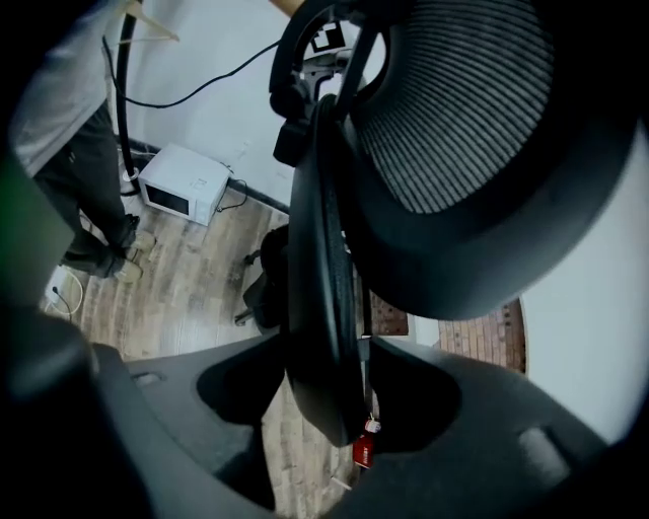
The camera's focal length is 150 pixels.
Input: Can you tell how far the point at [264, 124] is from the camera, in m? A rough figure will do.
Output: 0.67 m.
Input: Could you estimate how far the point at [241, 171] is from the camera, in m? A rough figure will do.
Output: 0.96 m.
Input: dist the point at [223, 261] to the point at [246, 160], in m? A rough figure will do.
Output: 0.70 m.
